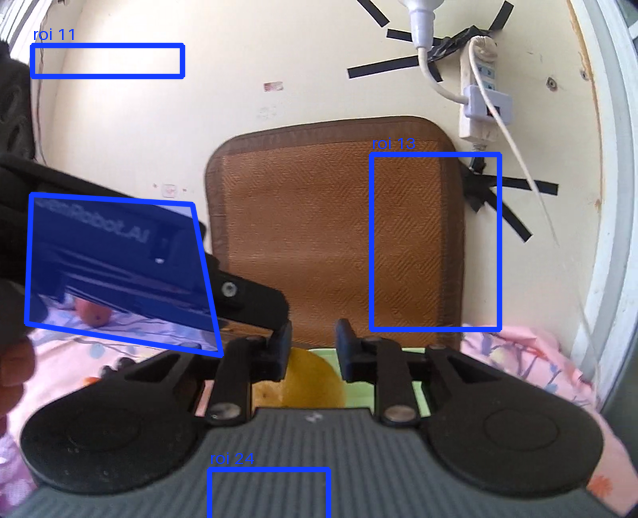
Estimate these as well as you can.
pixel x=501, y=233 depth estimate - 0.370 meters
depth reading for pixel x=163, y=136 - 0.486 meters
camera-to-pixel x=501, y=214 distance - 0.364 meters
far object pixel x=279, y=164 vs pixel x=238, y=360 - pixel x=279, y=164
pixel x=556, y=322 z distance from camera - 0.358 meters
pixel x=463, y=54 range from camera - 0.301 meters
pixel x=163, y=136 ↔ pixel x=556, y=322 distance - 0.778 meters
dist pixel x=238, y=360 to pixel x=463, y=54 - 0.444 meters
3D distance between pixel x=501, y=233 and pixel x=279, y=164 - 0.341 meters
